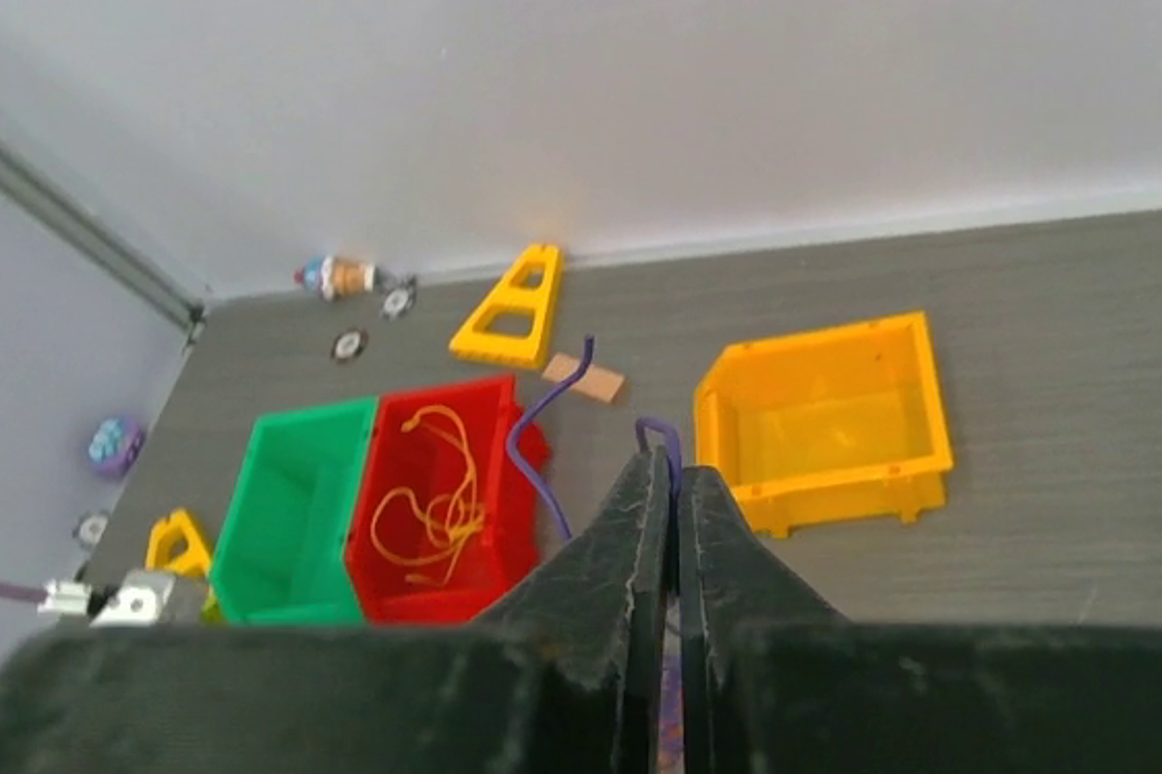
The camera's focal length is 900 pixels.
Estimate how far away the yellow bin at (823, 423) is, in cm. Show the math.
Real size ≈ 12.8 cm
Edges: (802, 334), (835, 518)
Size in the image = sqrt((835 - 802)^2 + (518 - 334)^2) = 187 px
Distance = focal length * real size / size in the image = 900 * 12.8 / 187 = 61.6 cm
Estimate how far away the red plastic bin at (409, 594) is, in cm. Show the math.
Real size ≈ 13.4 cm
Edges: (353, 520), (532, 490)
Size in the image = sqrt((532 - 353)^2 + (520 - 490)^2) = 181 px
Distance = focal length * real size / size in the image = 900 * 13.4 / 181 = 66.6 cm
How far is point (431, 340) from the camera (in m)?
0.854
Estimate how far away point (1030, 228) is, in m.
0.713
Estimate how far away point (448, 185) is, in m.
0.802
